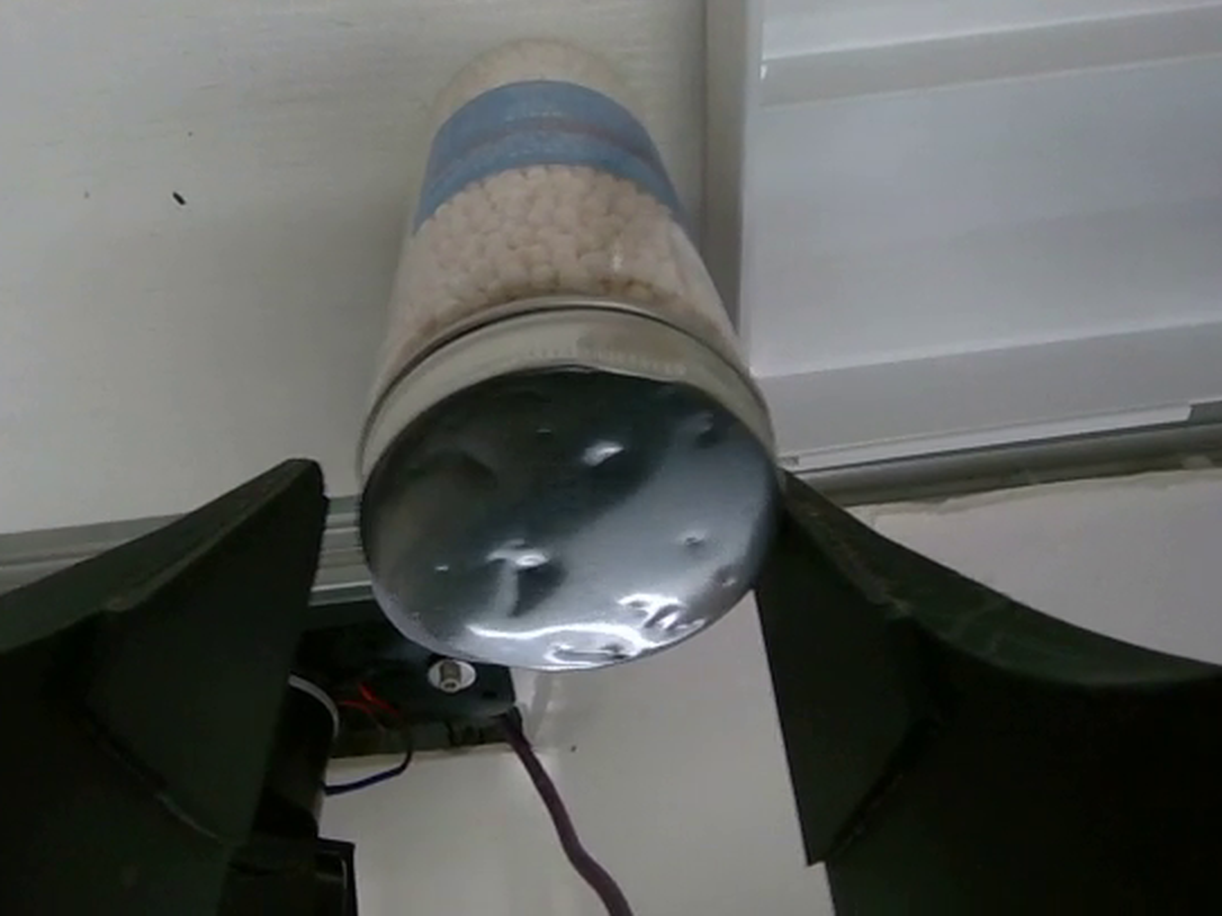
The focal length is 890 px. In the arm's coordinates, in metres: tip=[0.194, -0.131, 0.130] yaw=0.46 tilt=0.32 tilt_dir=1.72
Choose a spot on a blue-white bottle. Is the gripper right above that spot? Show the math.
Blue-white bottle: pixel (559, 410)
Spot straight below the gripper: (529, 483)
Offset right in the image ≈ 0.003 m
Offset up in the image ≈ 0.035 m
Image right, in the arm's axes = (cos(yaw), sin(yaw)) = (cos(0.46), sin(0.46)) = (0.896, 0.444)
Image up, in the arm's axes = (-sin(yaw), cos(yaw)) = (-0.444, 0.896)
Move = offset right × image right + offset up × image up = 0.003 × (0.896, 0.444) + 0.035 × (-0.444, 0.896) = (-0.013, 0.033) m
Goal = tip + move = (0.194, -0.131) + (-0.013, 0.033) = (0.181, -0.098) m
Length of the move = √((-0.013)² + 0.033²) = 0.035 m
Lined up (within 0.02 m)? 0.035 ≥ 0.02, so no
